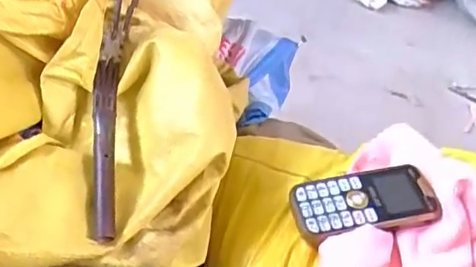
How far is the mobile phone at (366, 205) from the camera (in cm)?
47.5
